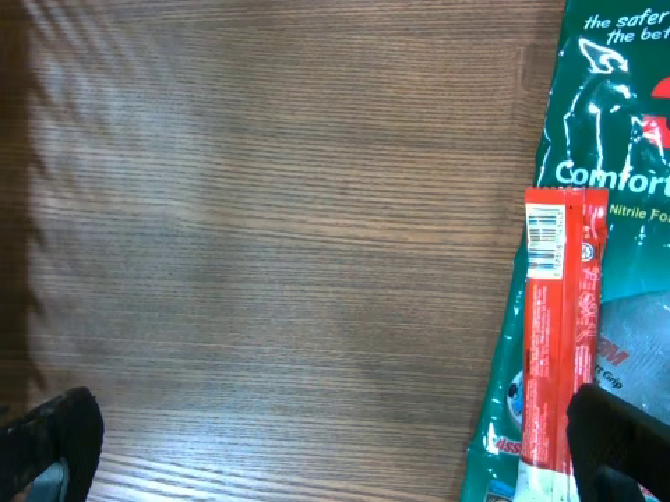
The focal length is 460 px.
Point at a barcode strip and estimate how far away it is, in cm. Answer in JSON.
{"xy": [546, 215], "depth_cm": 19.3}
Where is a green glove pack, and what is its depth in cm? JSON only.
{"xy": [663, 123], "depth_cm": 18.1}
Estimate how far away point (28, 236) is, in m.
0.23
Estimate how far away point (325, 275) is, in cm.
22.2
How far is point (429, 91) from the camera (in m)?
0.21
